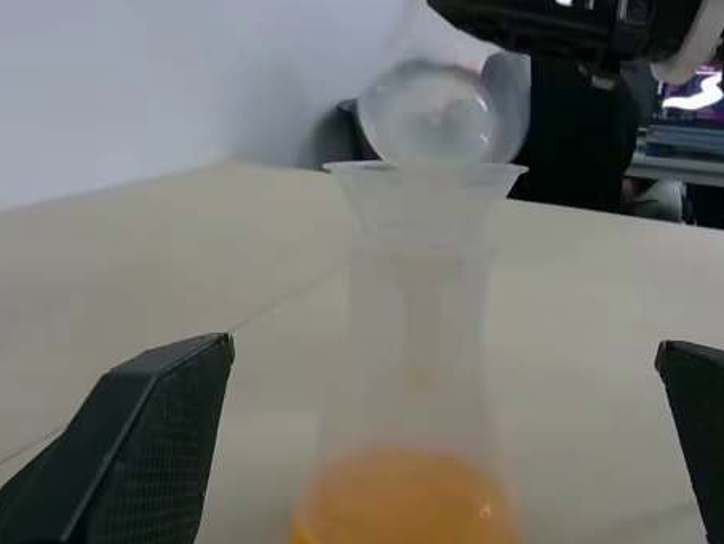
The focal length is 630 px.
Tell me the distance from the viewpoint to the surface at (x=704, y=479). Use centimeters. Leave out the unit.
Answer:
8.1
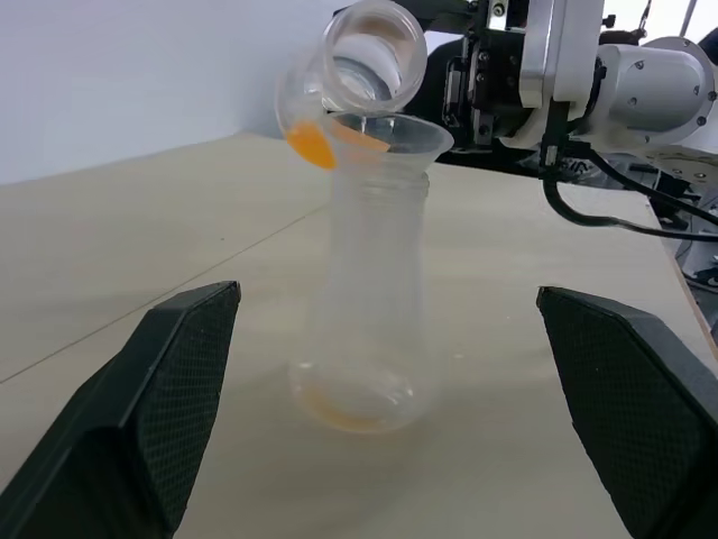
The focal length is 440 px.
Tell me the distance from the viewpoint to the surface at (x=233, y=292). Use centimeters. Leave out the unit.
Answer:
9.7
